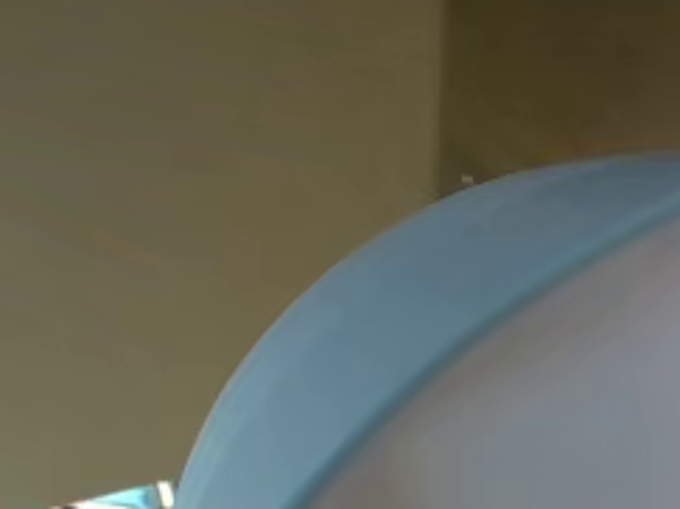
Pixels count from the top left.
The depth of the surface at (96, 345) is 0.466 metres.
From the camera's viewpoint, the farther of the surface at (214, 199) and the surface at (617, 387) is the surface at (214, 199).
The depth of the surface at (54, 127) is 0.420 metres.
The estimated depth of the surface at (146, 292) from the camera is 0.468 metres.
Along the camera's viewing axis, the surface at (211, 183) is 0.463 metres out.
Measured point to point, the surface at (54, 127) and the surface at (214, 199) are 0.090 metres apart.
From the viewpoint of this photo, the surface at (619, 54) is 0.354 metres away.
